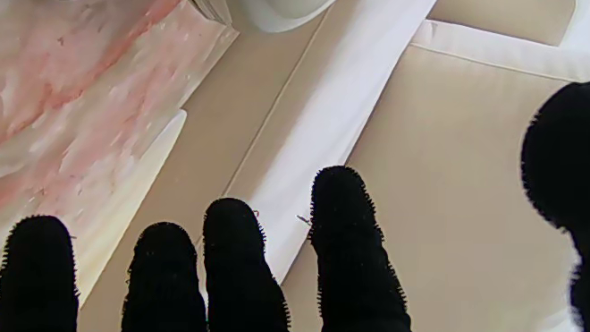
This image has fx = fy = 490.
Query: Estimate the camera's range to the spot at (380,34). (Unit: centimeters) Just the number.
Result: 49.0
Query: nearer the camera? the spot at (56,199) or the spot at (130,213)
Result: spot at (56,199)
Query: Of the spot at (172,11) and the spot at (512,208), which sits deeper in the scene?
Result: spot at (512,208)
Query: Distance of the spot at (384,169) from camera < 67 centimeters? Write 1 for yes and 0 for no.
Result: 1
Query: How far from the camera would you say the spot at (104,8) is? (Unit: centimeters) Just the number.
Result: 26.7
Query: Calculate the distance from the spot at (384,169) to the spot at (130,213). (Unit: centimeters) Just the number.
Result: 22.3
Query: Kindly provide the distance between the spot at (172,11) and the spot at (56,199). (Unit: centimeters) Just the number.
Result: 16.5
